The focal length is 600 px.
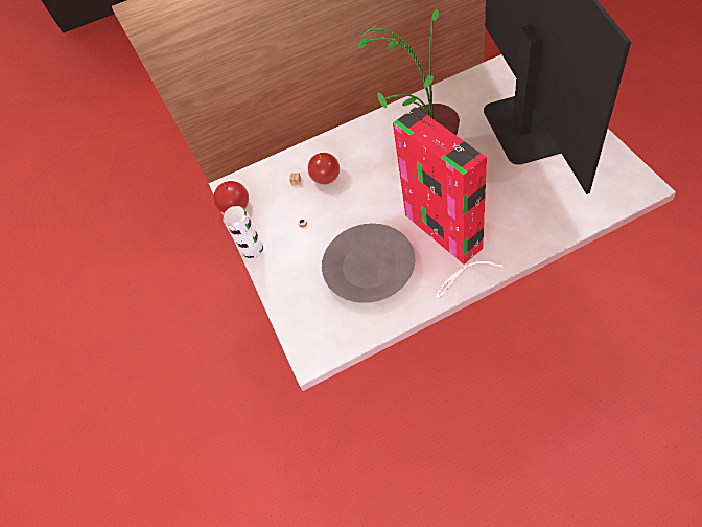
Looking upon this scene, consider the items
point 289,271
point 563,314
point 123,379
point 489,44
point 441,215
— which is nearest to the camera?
point 441,215

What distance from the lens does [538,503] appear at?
157.6cm

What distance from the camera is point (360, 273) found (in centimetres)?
131.2

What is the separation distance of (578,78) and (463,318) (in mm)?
957

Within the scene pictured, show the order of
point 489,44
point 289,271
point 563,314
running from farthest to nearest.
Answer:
point 489,44 > point 563,314 > point 289,271

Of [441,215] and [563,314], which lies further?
[563,314]

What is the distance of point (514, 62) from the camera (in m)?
1.424

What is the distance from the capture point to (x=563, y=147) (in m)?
1.275

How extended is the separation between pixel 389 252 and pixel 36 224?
172.7cm

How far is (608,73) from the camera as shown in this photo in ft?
3.266

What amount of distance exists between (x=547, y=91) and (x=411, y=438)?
3.368 feet

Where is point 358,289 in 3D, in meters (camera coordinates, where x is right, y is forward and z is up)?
(0.017, 1.288, -0.055)

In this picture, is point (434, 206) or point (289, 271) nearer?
point (434, 206)

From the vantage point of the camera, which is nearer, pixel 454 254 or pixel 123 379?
pixel 454 254

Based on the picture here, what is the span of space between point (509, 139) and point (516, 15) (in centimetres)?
28.3

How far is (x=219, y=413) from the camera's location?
187.1cm

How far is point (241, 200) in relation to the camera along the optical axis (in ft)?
4.658

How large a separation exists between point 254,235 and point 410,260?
1.145ft

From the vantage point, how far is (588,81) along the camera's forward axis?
1074 millimetres

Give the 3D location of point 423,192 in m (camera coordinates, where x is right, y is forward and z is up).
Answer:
(0.150, 1.222, 0.145)

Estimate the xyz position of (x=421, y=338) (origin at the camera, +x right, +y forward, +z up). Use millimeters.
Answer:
(225, 1894, -239)

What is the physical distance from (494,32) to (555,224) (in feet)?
1.801

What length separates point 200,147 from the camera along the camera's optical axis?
1695 millimetres
